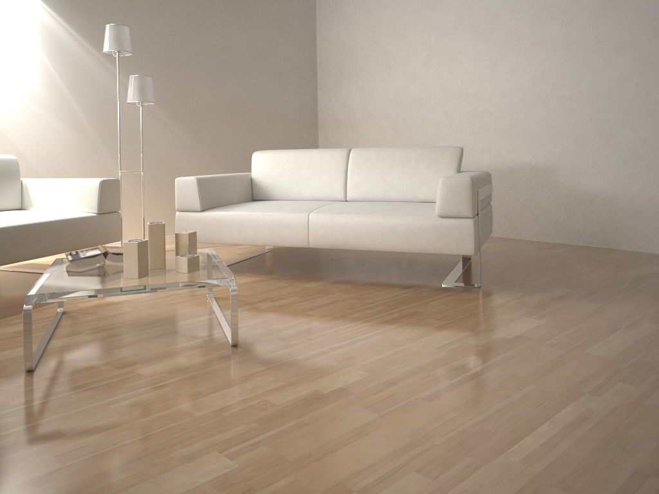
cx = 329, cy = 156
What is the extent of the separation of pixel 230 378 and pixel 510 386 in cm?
85

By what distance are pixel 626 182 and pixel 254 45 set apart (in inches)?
139

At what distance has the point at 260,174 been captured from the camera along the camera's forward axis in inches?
153

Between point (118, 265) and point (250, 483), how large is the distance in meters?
1.39

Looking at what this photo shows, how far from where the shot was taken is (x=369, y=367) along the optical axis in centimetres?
184

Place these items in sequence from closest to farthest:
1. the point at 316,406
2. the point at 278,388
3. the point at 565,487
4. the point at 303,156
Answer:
the point at 565,487
the point at 316,406
the point at 278,388
the point at 303,156

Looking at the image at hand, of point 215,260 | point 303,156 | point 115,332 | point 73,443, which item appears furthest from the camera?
point 303,156

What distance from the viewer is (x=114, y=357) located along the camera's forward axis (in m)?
1.98

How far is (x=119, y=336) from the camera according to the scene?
221 cm

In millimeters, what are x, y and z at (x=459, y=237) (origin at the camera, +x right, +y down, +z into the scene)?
(643, 396, 2782)

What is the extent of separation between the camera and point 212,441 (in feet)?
4.52

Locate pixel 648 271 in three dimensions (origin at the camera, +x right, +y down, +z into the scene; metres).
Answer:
(1.81, 0.65, 3.20)

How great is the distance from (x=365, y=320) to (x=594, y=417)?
1.05 metres

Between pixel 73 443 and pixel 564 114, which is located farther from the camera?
pixel 564 114

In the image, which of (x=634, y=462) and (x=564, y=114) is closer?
(x=634, y=462)

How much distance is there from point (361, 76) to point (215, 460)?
4691mm

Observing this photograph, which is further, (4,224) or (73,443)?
(4,224)

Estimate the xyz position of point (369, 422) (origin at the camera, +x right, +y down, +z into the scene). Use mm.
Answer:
(104, 689, 1459)

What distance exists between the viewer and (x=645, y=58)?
3.80m

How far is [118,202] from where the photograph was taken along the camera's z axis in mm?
3451

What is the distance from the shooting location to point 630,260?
353 centimetres

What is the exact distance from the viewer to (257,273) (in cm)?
336

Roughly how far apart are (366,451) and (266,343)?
841 mm
